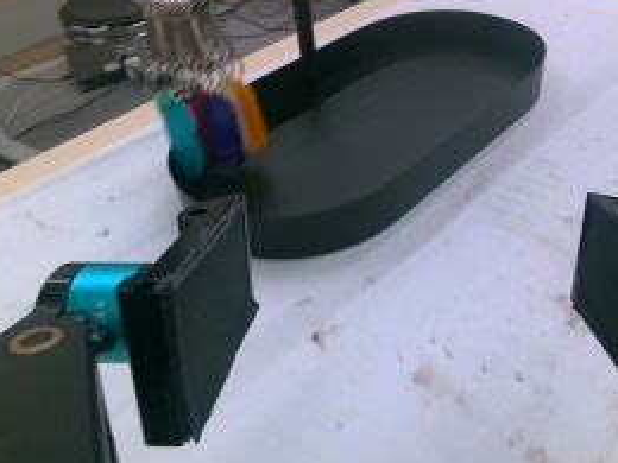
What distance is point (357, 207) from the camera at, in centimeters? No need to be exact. 26 centimeters
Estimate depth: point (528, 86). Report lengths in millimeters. 331 millimeters
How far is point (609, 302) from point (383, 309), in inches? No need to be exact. 6 inches
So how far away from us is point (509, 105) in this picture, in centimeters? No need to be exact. 32 centimeters
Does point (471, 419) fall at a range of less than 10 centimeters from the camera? no
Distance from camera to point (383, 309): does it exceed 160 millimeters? yes
